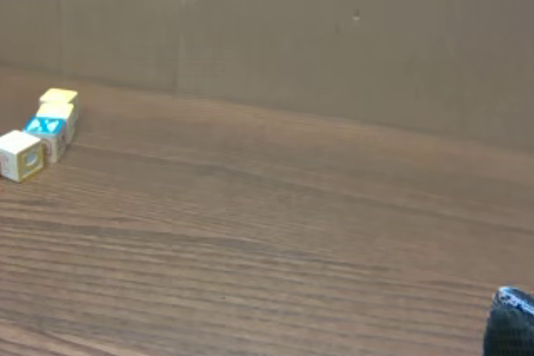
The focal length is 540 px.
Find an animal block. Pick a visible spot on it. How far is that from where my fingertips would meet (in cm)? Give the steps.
Where the fingertips would meet: pixel (219, 317), depth ~ 9.5 cm
Animal block: pixel (19, 147), depth ~ 44.8 cm
Ahead = object depth - fingertip depth = 44.8 - 9.5 = 35.3 cm
Right of the fingertips ~ -16.7 cm
Down from the fingertips ~ -1.0 cm
Straight-line distance = sqrt(ahead**2 + right**2 + down**2) = sqrt(35.3**2 + (-16.7)**2 + (-1.0)**2) = 39.1 cm
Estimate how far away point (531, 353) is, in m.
0.081
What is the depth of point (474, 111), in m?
0.589
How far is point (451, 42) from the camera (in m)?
0.567
